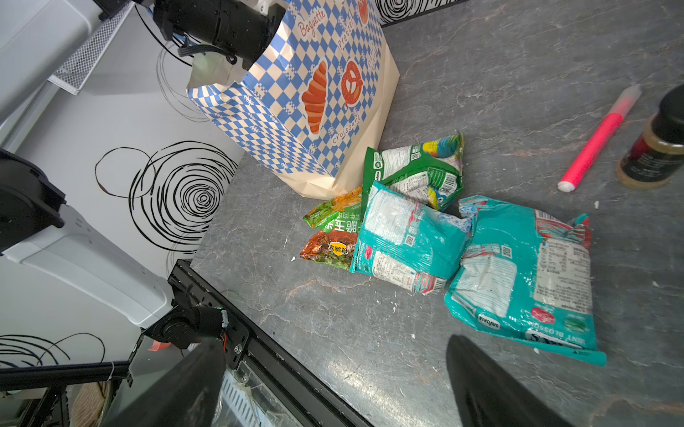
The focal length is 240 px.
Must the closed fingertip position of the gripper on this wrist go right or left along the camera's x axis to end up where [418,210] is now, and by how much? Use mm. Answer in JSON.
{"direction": "right", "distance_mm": 104}

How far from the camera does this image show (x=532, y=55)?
363 millimetres

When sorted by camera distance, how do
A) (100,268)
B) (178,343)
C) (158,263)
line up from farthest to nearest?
(158,263)
(178,343)
(100,268)

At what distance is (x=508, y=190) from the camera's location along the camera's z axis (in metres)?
0.32

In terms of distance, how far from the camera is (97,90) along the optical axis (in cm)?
53.5

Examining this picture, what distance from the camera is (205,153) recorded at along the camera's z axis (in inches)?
28.55

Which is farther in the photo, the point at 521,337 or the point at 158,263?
the point at 158,263

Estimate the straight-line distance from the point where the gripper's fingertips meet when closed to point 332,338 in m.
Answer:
0.31

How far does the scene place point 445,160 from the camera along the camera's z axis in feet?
1.08

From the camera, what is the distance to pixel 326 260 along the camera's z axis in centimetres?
38.9

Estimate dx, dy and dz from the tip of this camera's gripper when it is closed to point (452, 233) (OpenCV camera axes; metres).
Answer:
(0.136, -0.027, 0.180)

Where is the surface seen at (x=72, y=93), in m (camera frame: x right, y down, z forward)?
(-0.513, -0.218, 0.467)

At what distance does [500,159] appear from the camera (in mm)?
335

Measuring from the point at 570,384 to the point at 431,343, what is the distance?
0.413ft

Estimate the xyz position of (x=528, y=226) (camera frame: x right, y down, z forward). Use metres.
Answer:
(0.202, 0.014, 0.248)

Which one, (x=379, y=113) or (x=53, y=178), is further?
(x=53, y=178)

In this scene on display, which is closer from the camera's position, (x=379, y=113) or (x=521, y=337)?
(x=521, y=337)

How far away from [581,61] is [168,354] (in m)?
0.93

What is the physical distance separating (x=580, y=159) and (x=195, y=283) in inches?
30.03

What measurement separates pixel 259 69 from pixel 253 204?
1.377 feet

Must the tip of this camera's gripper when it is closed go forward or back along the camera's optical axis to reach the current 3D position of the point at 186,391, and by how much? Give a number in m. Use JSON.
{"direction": "back", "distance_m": 0.025}

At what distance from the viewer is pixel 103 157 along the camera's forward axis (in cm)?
56.1

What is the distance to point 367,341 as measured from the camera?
34.1 cm

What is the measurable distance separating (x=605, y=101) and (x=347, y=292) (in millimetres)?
409

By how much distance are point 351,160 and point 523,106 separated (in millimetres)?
256

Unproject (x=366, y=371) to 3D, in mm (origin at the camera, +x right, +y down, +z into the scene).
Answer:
(43, 205, 328)

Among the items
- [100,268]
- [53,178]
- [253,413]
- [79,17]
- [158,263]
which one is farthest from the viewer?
[158,263]
